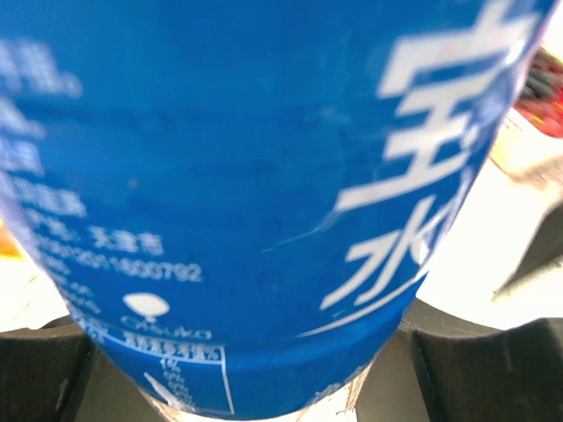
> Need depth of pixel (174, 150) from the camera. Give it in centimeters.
Approx. 4 cm.
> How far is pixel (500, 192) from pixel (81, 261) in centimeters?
Approx. 59 cm.
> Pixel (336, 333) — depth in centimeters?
Approx. 6 cm.
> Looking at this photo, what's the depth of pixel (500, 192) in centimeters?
Approx. 52 cm.
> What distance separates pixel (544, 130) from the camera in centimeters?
Approx. 47 cm.
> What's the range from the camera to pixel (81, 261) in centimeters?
Approx. 5 cm.
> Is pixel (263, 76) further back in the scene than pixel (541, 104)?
No.
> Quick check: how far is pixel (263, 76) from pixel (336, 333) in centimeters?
Approx. 5 cm.
